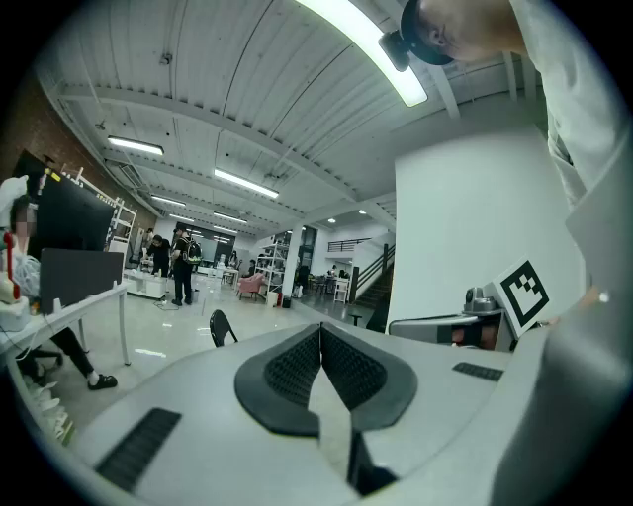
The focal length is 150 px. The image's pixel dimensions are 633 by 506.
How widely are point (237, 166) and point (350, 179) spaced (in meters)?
2.182

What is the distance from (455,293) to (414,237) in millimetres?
525

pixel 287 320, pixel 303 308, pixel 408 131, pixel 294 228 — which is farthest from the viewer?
pixel 294 228

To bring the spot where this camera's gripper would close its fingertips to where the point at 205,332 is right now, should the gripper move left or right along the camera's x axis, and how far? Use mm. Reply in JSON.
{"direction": "left", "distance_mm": 1688}

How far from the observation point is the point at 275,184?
9.988 ft

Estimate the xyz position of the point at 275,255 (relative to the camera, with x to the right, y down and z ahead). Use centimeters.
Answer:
(-139.6, 12.7, 466.0)

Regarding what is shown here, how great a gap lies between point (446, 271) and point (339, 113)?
190.0 cm

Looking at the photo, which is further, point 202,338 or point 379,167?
point 379,167

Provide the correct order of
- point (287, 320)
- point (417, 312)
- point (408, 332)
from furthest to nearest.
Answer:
1. point (287, 320)
2. point (417, 312)
3. point (408, 332)

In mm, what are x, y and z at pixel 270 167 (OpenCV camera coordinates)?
(-901, -1557, 2486)

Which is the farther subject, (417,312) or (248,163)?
(248,163)

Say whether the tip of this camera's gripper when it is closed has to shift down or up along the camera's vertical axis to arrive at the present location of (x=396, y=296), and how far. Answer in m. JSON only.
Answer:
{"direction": "down", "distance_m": 0.320}

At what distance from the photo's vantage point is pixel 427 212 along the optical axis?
3.433 ft

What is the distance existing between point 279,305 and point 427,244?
167.96 inches

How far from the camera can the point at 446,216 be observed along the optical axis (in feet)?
3.039

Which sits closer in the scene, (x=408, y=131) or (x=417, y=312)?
(x=417, y=312)

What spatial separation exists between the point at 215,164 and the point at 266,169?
1.103m

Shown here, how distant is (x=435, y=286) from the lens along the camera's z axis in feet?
2.992

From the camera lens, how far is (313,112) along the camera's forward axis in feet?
4.440

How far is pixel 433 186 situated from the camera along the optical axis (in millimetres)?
1025

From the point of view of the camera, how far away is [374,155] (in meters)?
1.892

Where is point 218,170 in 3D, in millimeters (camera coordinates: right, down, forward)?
(-1619, -1301, 1958)

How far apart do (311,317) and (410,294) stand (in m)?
2.853

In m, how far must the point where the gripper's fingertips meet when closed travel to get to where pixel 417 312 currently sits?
1.198

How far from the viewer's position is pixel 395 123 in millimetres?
1297

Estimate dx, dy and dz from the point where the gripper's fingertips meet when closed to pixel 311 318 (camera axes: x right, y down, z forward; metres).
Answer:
(-0.205, 1.568, 3.305)

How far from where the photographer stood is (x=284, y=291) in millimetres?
4504
